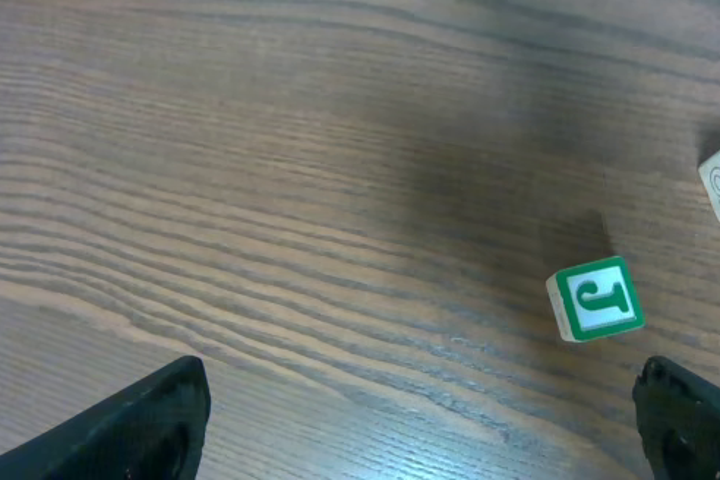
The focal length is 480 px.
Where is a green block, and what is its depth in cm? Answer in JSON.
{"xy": [591, 290], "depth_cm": 19.7}
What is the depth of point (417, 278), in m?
0.24
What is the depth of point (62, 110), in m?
0.29
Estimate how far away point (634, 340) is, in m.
0.22
